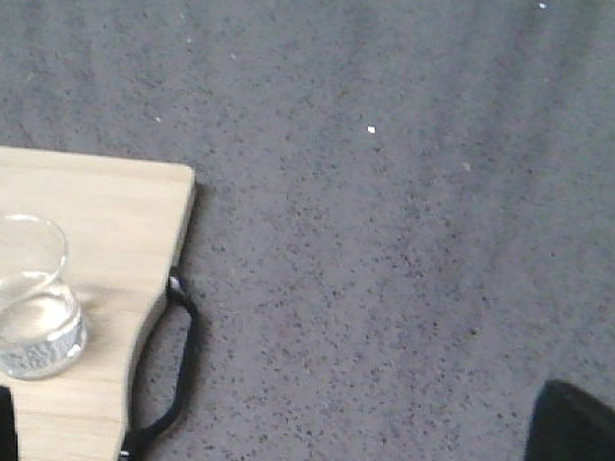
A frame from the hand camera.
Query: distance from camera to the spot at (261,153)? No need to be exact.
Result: 18 in
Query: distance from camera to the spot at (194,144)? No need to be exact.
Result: 18 in
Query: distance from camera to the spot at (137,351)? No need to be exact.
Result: 13 in
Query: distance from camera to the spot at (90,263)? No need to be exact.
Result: 14 in
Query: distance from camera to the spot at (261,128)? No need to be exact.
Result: 19 in
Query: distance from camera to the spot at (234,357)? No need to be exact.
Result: 13 in
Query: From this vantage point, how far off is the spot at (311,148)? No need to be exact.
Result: 18 in
